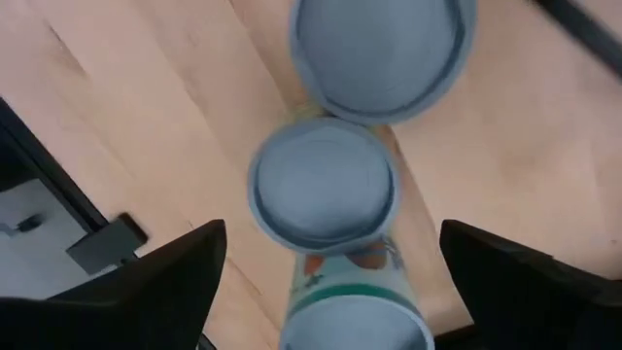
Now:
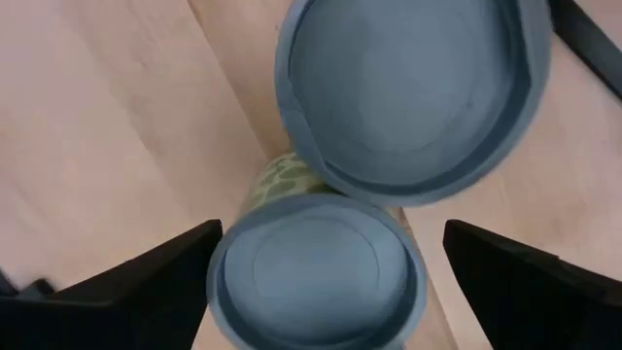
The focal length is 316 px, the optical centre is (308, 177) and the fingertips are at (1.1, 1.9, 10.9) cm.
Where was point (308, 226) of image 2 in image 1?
[316, 144]
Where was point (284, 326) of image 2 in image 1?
[301, 222]
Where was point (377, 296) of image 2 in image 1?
[367, 199]
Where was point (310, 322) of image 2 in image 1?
[319, 220]
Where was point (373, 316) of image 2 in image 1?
[365, 215]
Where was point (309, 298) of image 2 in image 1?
[318, 202]
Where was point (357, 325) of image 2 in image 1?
[353, 222]
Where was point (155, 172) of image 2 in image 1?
[203, 124]
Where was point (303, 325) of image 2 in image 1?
[314, 222]
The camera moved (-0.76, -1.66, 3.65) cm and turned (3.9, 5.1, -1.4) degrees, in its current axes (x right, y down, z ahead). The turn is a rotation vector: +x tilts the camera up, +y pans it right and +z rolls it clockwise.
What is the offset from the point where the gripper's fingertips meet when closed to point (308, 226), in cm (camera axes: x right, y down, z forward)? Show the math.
Same point in image 1: (316, 144)
Lens distortion: small
Without the rotation = (316, 144) rotated by (-3.9, -5.1, 1.4) degrees = (288, 165)
Shift in y = 165 - 226 = -61 px
Pixels from centre = 165 - 177 = -12 px
Depth = (focal length × move down - pixels from centre × move ahead) / shift = (316 × (-1.66) - (-12) × 3.65) / (-61) = (-524.56 - (-43.8)) / (-61) = -480.76 / (-61) = 7.9 cm
Right of the camera = (x - centre x) × depth / focal length = (308 - 308) × 7.9 / 316 = 0.0 cm
Down from the camera = (y - centre y) × depth / focal length = (226 - 177) × 7.9 / 316 = 1.2 cm
Offset = (right, down, depth) - fingertips = (0.0, 1.2, 7.9) - (1.1, 1.9, 10.9) = (-1.1, -0.7, -3.0) cm
Is that point where the fingertips would close? maybe
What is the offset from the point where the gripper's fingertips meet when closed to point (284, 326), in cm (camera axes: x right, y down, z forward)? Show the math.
Same point in image 1: (301, 222)
Lens distortion: small
Without the rotation = (301, 222) rotated by (-3.9, -5.1, 1.4) degrees = (271, 244)
Shift in y = 244 - 326 = -82 px
Pixels from centre = 244 - 177 = 67 px
Depth = (focal length × move down - pixels from centre × move ahead) / shift = (316 × (-1.66) - 67 × 3.65) / (-82) = (-524.56 - 244.55) / (-82) = -769.11 / (-82) = 9.4 cm
Right of the camera = (x - centre x) × depth / focal length = (284 - 308) × 9.4 / 316 = -0.7 cm
Down from the camera = (y - centre y) × depth / focal length = (326 - 177) × 9.4 / 316 = 4.4 cm
Offset = (right, down, depth) - fingertips = (-0.7, 4.4, 9.4) - (1.1, 1.9, 10.9) = (-1.8, 2.5, -1.5) cm
Is that point where the fingertips would close? no
